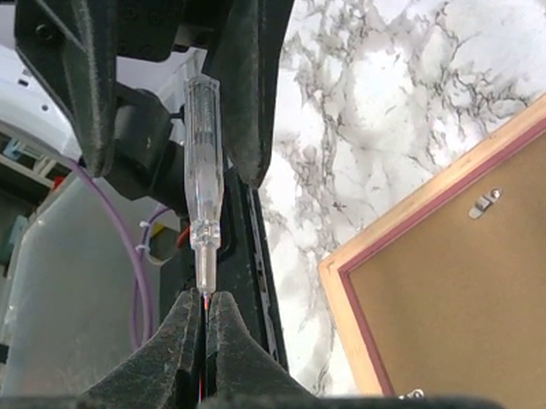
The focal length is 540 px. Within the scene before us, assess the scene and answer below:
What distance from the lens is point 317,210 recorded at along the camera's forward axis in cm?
44.3

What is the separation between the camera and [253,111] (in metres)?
0.17

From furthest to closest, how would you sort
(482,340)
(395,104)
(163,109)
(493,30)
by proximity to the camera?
1. (163,109)
2. (395,104)
3. (493,30)
4. (482,340)

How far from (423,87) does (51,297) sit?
0.60 m

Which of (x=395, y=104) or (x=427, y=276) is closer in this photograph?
(x=427, y=276)

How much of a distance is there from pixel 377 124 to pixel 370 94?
0.04 metres

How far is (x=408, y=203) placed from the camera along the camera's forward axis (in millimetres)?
355

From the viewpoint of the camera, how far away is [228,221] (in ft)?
1.68

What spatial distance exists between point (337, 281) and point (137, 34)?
218 mm

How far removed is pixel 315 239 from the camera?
42.9 centimetres

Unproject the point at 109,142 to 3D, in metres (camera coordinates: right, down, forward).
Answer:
(-0.046, -0.018, 0.150)

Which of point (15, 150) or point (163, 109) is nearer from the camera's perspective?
point (163, 109)

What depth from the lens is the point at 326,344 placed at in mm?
373

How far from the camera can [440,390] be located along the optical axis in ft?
0.96

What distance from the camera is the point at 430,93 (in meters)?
0.41

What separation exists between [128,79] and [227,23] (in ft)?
2.11

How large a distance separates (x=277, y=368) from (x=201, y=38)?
169 mm

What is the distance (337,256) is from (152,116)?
22.4 cm

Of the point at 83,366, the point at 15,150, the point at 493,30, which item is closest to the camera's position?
the point at 493,30

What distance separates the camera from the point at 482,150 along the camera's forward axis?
33.3cm

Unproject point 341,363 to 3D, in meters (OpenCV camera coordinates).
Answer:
(0.046, 0.106, 0.357)

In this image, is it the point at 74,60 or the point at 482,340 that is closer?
the point at 74,60

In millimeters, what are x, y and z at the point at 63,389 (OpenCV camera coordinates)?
(-250, 220, 610)
